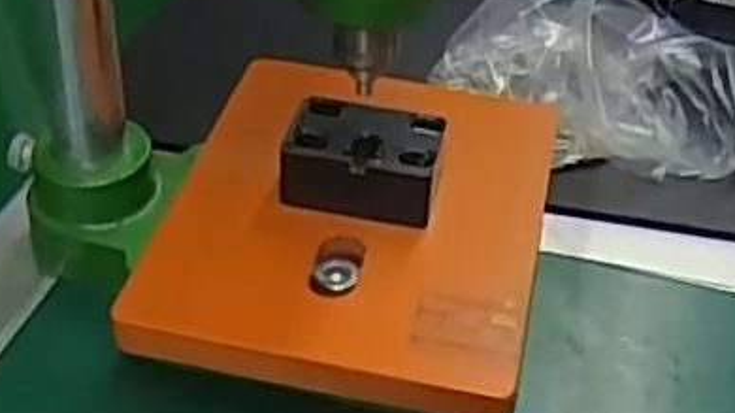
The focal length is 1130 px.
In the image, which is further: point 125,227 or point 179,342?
point 125,227

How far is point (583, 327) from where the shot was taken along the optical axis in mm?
432

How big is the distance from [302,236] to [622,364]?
0.128m

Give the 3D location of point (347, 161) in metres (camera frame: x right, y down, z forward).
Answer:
(-0.007, -0.016, 0.392)

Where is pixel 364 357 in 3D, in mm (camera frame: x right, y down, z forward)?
(-1, 47, 354)

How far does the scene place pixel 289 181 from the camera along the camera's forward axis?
400mm

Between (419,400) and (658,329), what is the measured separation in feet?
0.414

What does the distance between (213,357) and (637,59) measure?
256mm

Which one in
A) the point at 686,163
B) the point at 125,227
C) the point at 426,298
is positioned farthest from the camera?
the point at 686,163

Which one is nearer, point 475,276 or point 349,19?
point 349,19

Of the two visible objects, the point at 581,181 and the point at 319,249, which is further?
the point at 581,181

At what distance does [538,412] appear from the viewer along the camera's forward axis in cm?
39.9

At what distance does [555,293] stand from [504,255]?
6.1 cm

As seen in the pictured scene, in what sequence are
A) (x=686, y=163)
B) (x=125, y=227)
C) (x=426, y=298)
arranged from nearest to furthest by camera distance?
(x=426, y=298) < (x=125, y=227) < (x=686, y=163)

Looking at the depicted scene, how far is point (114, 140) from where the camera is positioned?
0.419 metres

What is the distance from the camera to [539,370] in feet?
1.356

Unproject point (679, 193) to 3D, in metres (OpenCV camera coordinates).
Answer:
(0.134, -0.006, 0.485)

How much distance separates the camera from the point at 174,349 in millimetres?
367

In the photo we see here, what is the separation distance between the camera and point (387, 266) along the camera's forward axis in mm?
391

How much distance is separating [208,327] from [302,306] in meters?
0.033

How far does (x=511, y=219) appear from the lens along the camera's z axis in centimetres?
41.0

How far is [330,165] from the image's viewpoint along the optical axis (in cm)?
39.2

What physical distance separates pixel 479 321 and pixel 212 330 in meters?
0.086
